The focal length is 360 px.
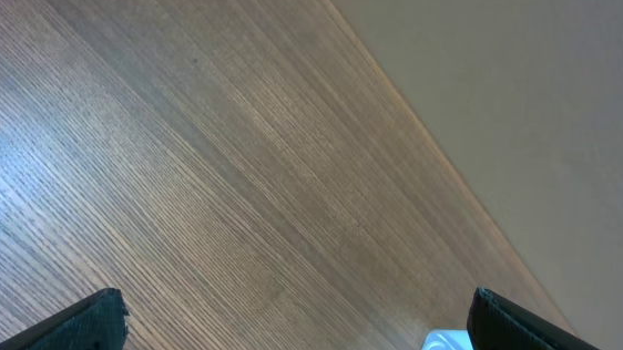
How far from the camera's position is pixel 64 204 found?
226 mm

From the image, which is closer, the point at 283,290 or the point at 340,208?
the point at 283,290

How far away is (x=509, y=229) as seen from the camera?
1.602 ft

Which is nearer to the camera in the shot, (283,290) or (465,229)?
(283,290)

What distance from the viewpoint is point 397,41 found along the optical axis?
42.6 cm

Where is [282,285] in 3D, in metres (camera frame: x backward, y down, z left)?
(-0.294, 0.091, 0.024)

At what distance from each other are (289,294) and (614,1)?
35.9 centimetres

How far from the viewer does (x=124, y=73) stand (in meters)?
0.274

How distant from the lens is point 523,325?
7.4cm

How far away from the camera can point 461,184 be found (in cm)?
47.6

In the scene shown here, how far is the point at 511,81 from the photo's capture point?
1.249 feet

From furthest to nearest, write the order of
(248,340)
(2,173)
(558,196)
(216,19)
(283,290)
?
(558,196), (216,19), (283,290), (248,340), (2,173)

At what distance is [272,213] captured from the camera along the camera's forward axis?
30.9cm

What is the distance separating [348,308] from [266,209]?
11.7 centimetres

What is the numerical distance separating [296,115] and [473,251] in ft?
0.921

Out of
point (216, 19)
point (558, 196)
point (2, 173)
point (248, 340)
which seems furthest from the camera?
point (558, 196)

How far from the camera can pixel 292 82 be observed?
1.202 feet

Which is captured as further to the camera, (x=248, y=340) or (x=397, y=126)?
(x=397, y=126)

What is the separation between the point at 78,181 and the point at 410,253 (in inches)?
12.35

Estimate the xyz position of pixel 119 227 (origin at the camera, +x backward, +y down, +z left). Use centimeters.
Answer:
(-24.0, 3.6, 13.2)

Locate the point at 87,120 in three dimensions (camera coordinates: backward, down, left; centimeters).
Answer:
(-24.9, -3.9, 15.9)

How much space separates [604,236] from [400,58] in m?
0.312

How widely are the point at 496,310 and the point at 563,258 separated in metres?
0.482
